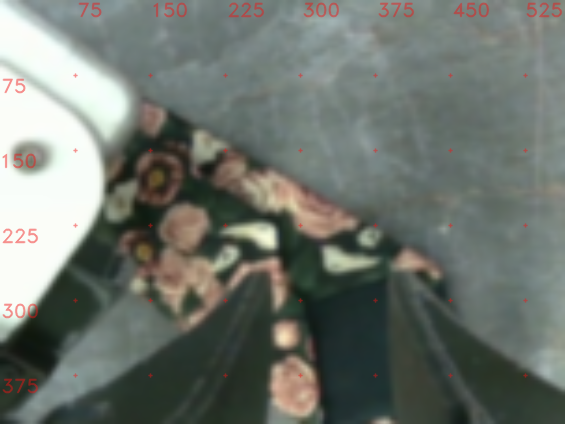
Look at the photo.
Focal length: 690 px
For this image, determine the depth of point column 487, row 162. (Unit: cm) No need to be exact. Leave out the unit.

25

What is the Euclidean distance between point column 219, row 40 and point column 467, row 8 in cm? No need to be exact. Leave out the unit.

10

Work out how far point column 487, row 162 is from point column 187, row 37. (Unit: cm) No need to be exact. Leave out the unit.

14

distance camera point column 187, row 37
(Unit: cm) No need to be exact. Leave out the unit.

30

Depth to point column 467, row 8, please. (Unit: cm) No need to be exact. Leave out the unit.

26

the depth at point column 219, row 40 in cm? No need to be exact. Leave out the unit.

29

